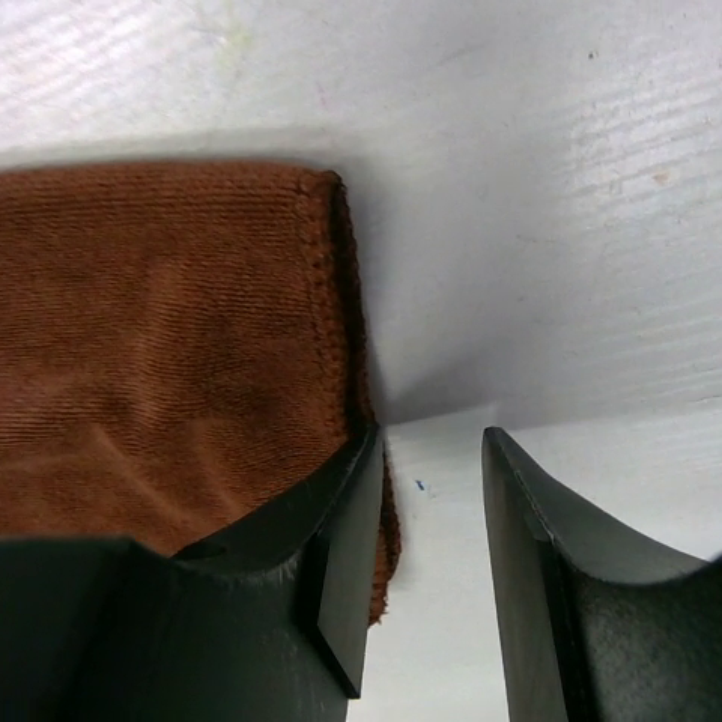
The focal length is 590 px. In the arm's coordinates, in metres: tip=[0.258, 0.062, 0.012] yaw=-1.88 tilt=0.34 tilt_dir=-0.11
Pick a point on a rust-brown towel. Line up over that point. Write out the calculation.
Rust-brown towel: pixel (155, 361)
Going straight down, the gripper lands at: (433, 424)
Error right in the image ≈ -0.068 m
Error up in the image ≈ 0.019 m
Image right, in the arm's axes = (cos(yaw), sin(yaw)) = (cos(-1.88), sin(-1.88)) = (-0.304, -0.953)
Image up, in the arm's axes = (-sin(yaw), cos(yaw)) = (0.953, -0.304)
Move = error right * image right + error up * image up = -0.068 * (-0.304, -0.953) + 0.019 * (0.953, -0.304) = (0.039, 0.059) m
New position = tip + move = (0.258, 0.062) + (0.039, 0.059) = (0.297, 0.121) m
Distance to move = sqrt(0.039^2 + 0.059^2) = 0.071 m
Lined up before the move (within 0.02 m)? 0.071 >= 0.02, so no
